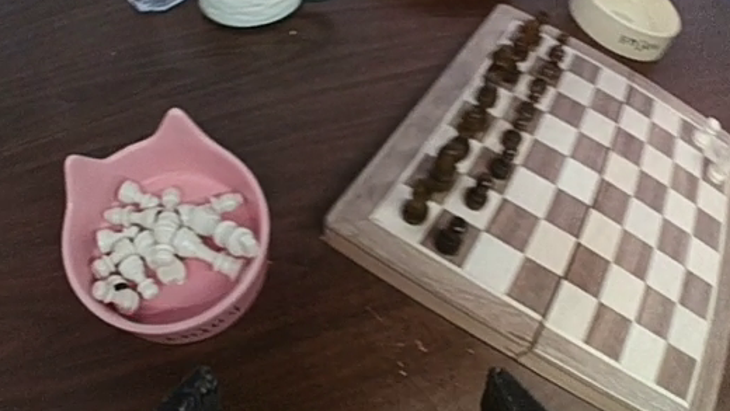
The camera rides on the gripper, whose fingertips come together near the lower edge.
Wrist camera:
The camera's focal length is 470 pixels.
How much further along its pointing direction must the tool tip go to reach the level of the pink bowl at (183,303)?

5.3 in

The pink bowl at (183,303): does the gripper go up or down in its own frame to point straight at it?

down

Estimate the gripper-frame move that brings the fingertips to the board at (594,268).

right by 6.1 in / down by 3.7 in / forward by 6.0 in

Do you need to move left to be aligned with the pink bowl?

yep

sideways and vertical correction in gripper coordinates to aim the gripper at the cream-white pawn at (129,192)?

left by 5.7 in / down by 2.2 in

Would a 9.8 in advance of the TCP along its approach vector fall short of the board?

nope

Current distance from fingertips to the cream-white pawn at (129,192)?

9.4 in

